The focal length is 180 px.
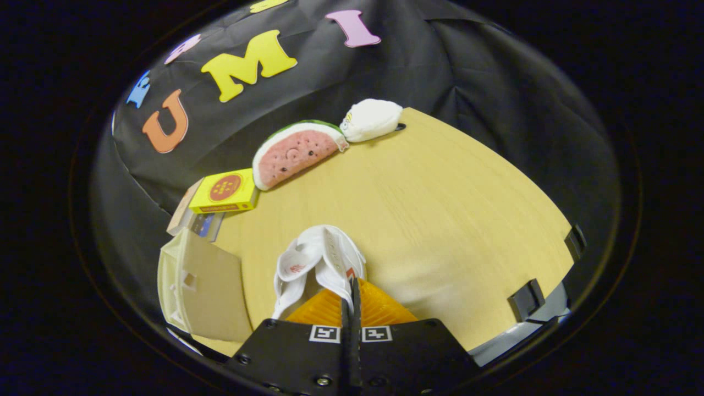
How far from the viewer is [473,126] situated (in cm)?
69.8

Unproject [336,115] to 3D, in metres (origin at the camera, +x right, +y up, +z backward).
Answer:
(-0.089, 0.418, -0.670)

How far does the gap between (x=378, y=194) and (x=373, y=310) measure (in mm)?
295

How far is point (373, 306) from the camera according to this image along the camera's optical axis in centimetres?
9.6

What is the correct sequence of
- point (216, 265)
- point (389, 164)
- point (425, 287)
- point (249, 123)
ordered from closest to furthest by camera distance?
point (425, 287) → point (216, 265) → point (389, 164) → point (249, 123)

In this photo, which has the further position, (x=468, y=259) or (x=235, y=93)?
(x=235, y=93)

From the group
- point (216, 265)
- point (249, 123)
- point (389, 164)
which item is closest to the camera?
point (216, 265)

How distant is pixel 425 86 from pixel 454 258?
87.3 centimetres

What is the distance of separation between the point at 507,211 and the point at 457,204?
11.1 cm

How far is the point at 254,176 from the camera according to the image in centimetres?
46.7

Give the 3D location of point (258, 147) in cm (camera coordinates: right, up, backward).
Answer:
(-42.9, 26.7, -64.9)

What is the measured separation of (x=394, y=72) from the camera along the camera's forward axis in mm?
565

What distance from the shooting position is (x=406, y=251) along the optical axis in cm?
26.7

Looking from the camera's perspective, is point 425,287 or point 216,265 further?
point 216,265

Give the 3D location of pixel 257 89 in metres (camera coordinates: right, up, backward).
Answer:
(-0.393, 0.499, -0.469)

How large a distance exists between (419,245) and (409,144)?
0.332m

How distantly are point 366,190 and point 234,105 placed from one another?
668 mm

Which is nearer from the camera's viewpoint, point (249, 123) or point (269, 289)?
point (269, 289)

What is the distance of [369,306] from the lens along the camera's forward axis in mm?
96

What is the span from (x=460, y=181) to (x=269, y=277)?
0.462 m

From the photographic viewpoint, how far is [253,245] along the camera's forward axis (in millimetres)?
375

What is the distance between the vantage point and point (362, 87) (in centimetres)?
60.3

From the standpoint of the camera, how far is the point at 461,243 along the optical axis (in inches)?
9.56
